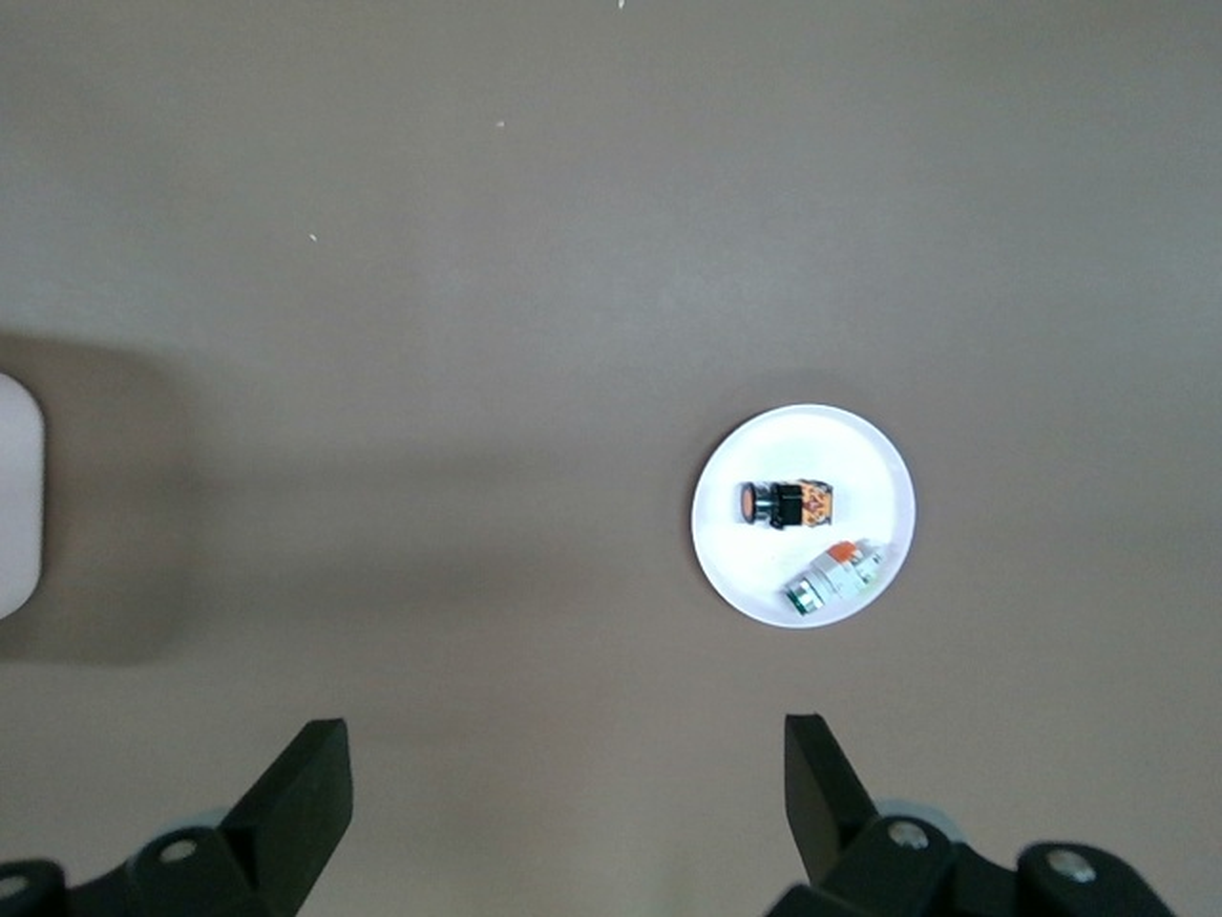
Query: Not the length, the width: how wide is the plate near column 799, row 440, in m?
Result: Something like 0.186 m.
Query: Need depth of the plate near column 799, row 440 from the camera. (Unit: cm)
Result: Depth: 60.7 cm.
